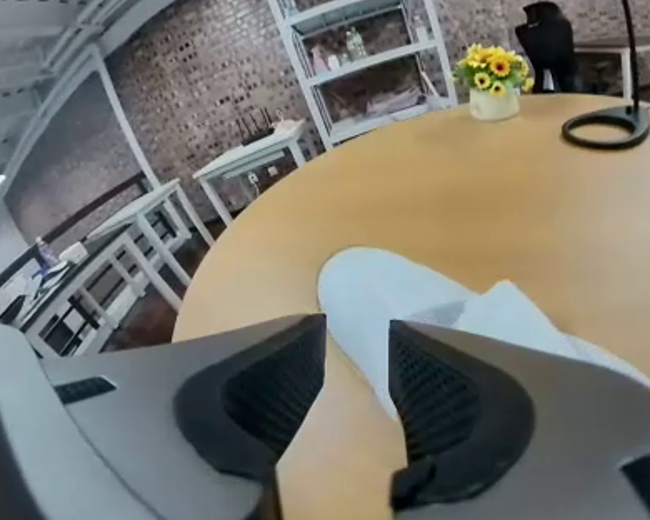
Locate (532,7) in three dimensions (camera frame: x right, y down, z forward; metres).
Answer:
(1.416, -1.670, 0.790)

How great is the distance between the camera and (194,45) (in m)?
1.790

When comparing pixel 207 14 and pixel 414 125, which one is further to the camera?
pixel 207 14

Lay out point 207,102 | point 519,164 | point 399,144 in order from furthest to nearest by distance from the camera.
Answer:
1. point 207,102
2. point 399,144
3. point 519,164

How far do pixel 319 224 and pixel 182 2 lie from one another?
9.638ft

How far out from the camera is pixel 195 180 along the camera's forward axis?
278.5 centimetres

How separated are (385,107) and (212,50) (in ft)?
6.002

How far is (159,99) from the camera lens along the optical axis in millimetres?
2169

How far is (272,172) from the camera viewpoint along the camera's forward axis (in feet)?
8.537

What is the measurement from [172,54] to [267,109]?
1213mm

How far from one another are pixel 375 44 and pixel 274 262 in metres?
2.296

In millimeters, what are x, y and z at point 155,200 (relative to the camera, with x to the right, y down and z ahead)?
(-1365, -402, 1828)

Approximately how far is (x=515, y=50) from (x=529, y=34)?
2.235 feet

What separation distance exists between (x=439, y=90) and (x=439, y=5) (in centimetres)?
81.4

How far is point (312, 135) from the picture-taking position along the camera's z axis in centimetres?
229.6

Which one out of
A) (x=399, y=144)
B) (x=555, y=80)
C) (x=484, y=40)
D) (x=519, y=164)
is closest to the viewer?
(x=519, y=164)

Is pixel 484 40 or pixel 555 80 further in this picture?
pixel 484 40

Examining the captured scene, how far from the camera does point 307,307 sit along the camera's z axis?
0.289 meters

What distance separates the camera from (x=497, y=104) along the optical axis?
411 mm

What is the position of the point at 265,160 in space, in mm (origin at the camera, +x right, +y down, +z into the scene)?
(-441, -690, 1699)

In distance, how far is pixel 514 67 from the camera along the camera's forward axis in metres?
0.345

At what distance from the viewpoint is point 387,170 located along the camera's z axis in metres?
0.473

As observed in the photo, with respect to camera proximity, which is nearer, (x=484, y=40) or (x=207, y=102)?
(x=484, y=40)
